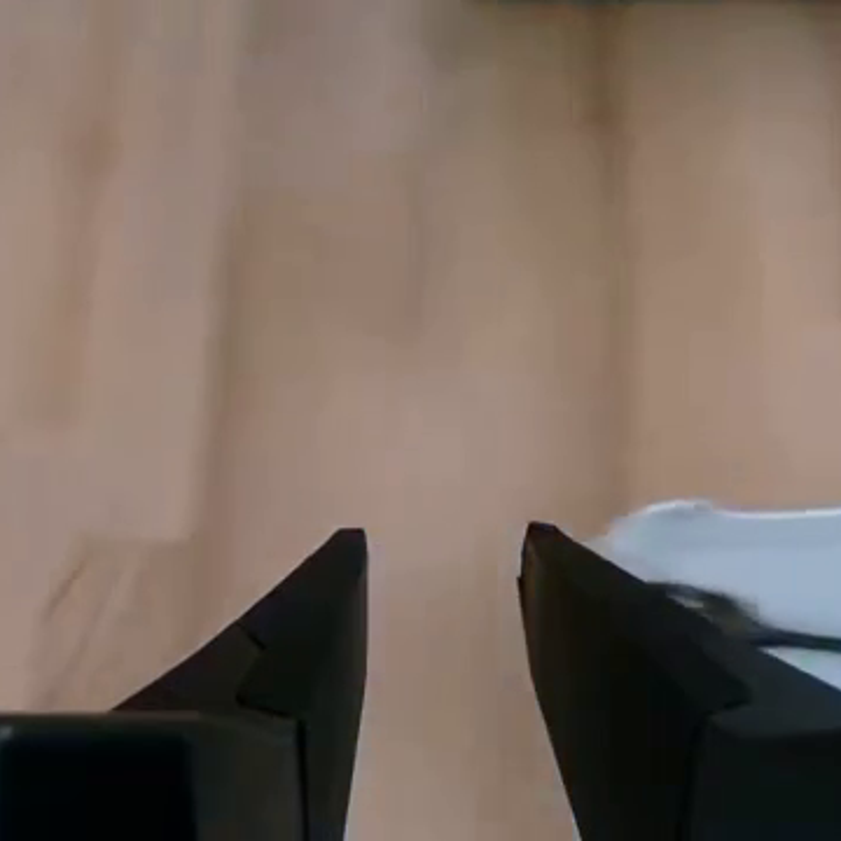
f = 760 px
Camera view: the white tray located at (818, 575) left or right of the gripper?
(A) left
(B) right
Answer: (B)
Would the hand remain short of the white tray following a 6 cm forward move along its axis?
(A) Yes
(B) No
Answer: (A)
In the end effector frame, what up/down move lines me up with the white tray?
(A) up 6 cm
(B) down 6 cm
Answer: (B)
